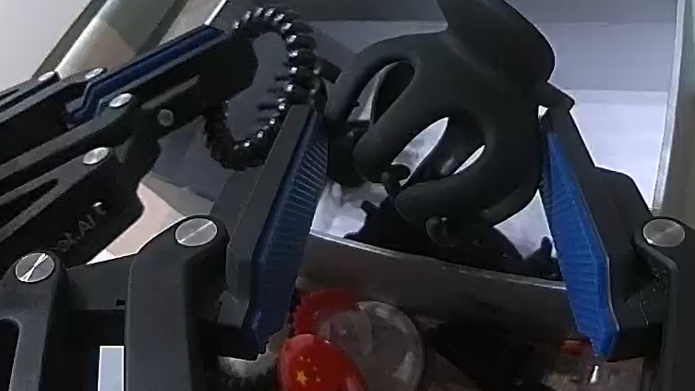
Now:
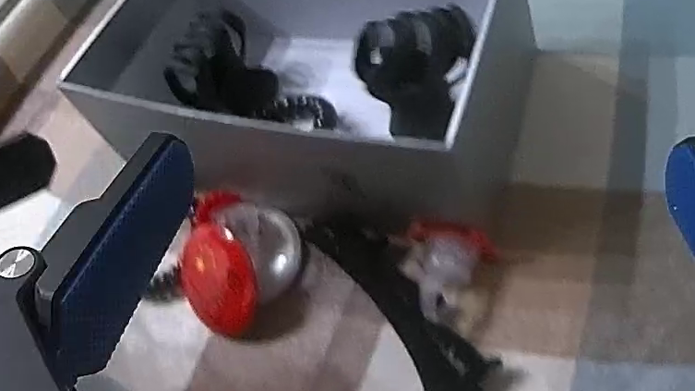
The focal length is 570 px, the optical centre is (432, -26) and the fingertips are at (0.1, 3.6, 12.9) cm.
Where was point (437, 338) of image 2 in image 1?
out of view
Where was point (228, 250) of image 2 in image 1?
[335, 360]
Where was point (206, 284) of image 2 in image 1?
out of view
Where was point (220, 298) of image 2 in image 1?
out of view
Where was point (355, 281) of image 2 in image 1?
out of view
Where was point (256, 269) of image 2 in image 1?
[369, 380]
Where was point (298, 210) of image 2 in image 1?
[422, 309]
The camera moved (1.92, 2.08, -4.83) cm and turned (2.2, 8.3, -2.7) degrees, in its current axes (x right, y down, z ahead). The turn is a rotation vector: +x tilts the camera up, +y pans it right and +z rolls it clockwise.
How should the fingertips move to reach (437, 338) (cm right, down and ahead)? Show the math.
In image 1: out of view, so can't triangulate
Estimated depth ~ 14.7 cm
Right of the camera ~ 0.2 cm
Down from the camera ~ 11.0 cm
From the fingertips = (right, down, depth) - fingertips = (0.2, 11.0, 14.7) - (0.1, 3.6, 12.9) = (0.1, 7.4, 1.8) cm
Is that point where the fingertips would close? no
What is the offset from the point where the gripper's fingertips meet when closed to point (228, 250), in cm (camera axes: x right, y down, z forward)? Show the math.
In image 1: (335, 360)
Lens distortion: too large to triangulate
Estimated depth ~ 17.2 cm
Right of the camera ~ -7.1 cm
Down from the camera ~ 9.6 cm
From the fingertips = (right, down, depth) - fingertips = (-7.1, 9.6, 17.2) - (0.1, 3.6, 12.9) = (-7.2, 6.0, 4.3) cm
Is that point where the fingertips would close? no
